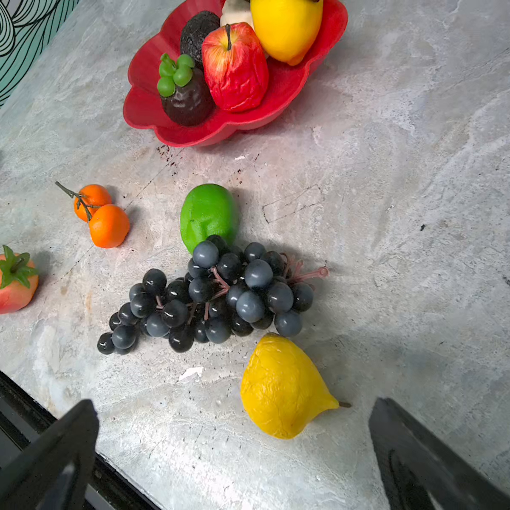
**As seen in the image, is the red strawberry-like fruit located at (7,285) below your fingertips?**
No.

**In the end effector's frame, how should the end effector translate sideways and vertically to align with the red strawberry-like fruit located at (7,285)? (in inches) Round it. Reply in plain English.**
Move the gripper 9 inches to the left and 3 inches down.

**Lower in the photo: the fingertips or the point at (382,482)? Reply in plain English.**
In the photo, the point at (382,482) appears lower than the fingertips.

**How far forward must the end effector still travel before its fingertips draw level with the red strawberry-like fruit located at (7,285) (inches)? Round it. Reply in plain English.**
It's 7 inches.

